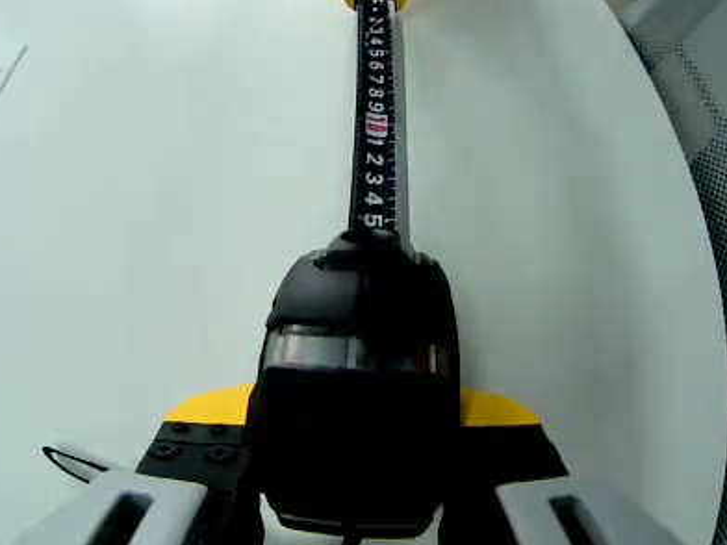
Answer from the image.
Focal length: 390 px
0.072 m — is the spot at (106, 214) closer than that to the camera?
No.
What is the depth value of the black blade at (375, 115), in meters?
0.17 m.
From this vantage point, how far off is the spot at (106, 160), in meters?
0.19 m.
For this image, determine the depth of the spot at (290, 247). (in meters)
0.17 m.
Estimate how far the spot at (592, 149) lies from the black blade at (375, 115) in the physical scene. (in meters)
0.12 m.
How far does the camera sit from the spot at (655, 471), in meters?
0.13 m.
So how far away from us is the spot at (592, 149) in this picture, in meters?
0.18 m.
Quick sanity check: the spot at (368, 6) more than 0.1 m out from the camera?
Yes.
